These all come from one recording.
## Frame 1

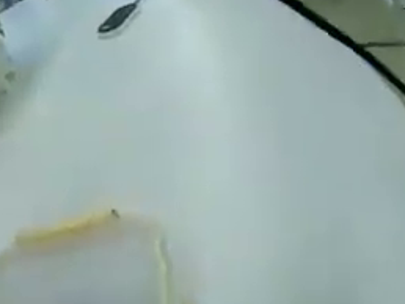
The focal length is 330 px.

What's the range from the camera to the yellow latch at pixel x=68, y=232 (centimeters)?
24.8

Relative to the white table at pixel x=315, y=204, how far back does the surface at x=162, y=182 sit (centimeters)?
4.4

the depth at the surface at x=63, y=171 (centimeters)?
30.7

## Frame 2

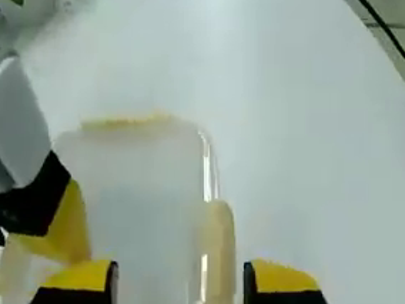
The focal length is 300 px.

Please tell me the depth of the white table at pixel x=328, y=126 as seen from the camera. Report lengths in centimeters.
26.0

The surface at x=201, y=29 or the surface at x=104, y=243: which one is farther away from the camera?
surface at x=201, y=29

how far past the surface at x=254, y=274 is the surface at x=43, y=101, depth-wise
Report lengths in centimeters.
22.6

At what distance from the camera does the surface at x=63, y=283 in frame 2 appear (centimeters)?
8.1

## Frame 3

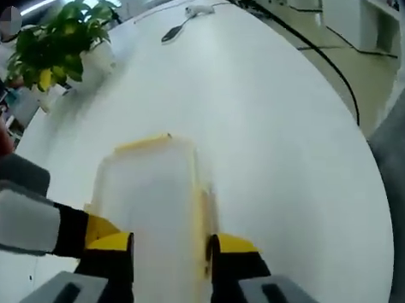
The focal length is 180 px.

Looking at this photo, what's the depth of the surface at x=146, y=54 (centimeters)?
49.7

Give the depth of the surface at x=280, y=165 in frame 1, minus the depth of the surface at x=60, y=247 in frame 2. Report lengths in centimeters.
14.9

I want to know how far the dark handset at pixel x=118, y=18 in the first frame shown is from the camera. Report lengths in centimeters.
56.9

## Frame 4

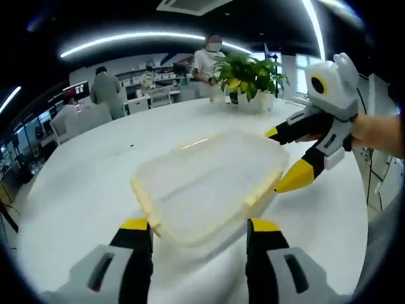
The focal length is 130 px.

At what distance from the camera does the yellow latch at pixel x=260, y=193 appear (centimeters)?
10.7

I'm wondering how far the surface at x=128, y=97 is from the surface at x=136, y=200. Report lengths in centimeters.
550.5

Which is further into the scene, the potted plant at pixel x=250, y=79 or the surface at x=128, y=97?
surface at x=128, y=97

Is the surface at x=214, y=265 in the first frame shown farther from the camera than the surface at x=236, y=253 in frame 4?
Yes

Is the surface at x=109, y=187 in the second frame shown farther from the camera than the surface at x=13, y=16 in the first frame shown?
No

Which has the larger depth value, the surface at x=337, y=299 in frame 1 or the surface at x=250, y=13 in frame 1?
surface at x=250, y=13 in frame 1

